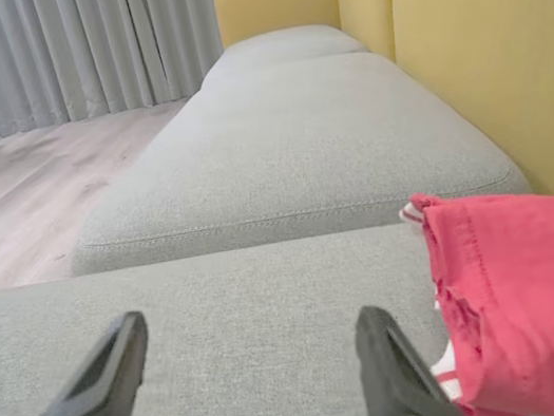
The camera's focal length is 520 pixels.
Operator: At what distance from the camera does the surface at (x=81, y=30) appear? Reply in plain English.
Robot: From where the picture was taken, the surface at (x=81, y=30) is about 3512 mm away.
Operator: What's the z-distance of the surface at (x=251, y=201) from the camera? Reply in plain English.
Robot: From the viewpoint of this photo, the surface at (x=251, y=201) is 596 mm away.
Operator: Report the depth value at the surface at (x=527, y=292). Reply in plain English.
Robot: The range from the camera to the surface at (x=527, y=292) is 194 mm.
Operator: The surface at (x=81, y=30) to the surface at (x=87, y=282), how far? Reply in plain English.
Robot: The surface at (x=81, y=30) and the surface at (x=87, y=282) are 3516 mm apart.
